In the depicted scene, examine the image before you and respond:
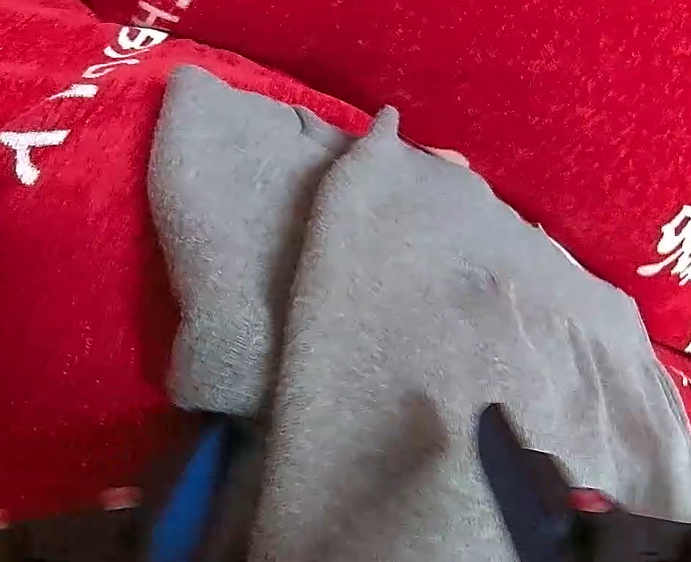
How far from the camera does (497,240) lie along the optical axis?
24.8 cm

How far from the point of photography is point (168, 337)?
128mm

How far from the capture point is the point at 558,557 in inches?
2.51

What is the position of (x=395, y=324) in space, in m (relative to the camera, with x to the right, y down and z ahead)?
(0.017, 0.014, 0.150)

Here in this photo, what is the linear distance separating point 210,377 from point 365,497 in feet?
0.17

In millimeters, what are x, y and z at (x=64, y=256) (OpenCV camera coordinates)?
(-92, -9, 129)

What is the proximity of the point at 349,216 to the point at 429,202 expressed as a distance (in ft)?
0.23

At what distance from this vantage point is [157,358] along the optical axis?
0.12 meters

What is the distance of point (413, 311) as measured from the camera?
0.533 feet

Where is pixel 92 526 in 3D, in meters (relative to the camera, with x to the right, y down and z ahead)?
(-0.045, 0.043, 0.062)

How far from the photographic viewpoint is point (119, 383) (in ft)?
0.37

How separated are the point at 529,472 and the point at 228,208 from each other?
11.6 centimetres

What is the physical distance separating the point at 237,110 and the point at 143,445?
139 millimetres

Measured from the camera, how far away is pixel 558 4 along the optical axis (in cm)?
24.6

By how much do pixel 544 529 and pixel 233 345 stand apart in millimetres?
82

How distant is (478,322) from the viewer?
18.8 centimetres

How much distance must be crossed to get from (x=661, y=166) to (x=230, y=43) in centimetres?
39.7

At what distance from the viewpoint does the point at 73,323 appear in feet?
0.38

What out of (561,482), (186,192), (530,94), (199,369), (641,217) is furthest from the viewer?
(641,217)

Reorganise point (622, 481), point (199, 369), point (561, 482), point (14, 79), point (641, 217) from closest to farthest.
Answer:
point (561, 482) < point (199, 369) < point (14, 79) < point (622, 481) < point (641, 217)

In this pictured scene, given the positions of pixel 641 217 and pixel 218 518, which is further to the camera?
pixel 641 217

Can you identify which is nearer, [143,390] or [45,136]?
[143,390]

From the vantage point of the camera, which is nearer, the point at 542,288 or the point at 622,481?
the point at 622,481
